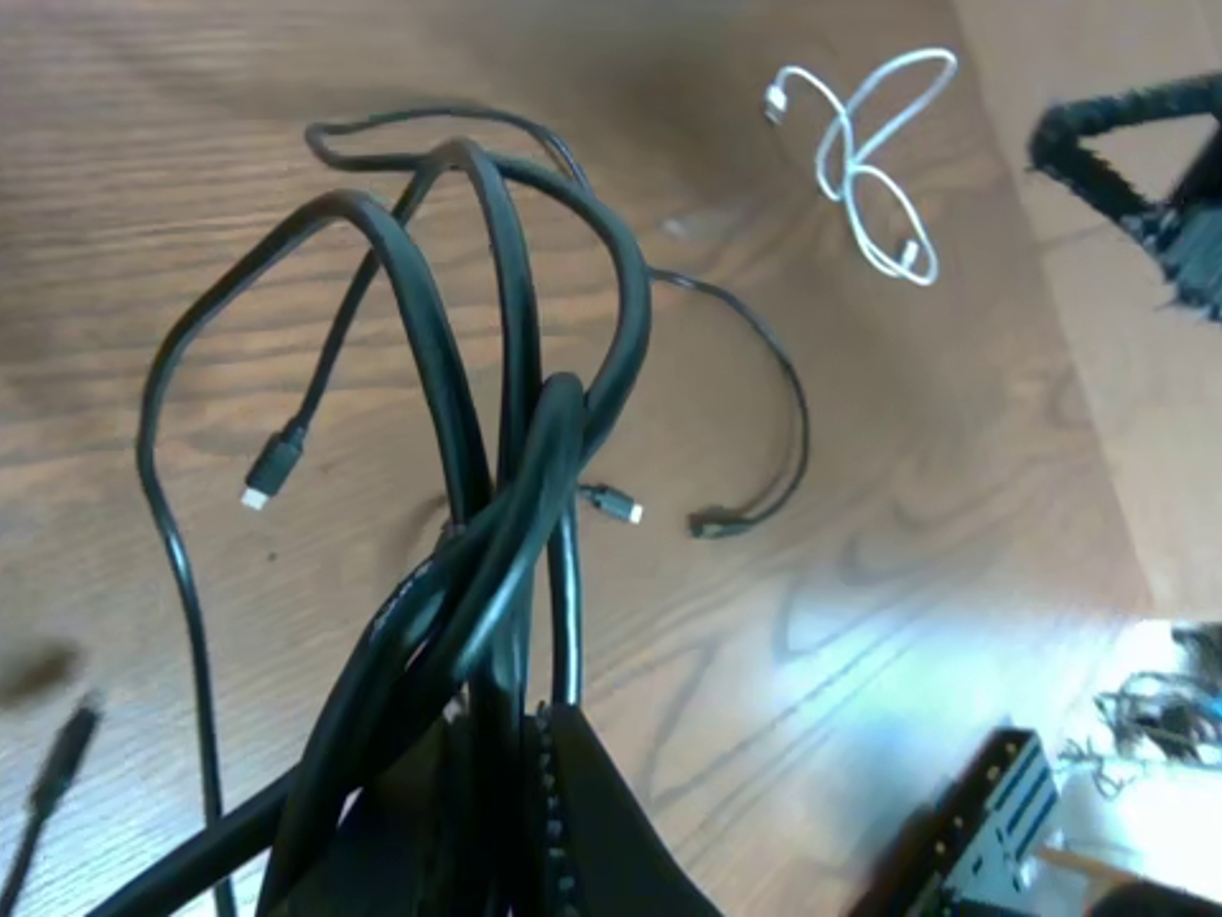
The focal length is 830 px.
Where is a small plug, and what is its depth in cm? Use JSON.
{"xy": [283, 447], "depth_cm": 32.5}
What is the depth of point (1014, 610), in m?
0.665
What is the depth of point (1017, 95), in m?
0.793
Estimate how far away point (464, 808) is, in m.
0.079
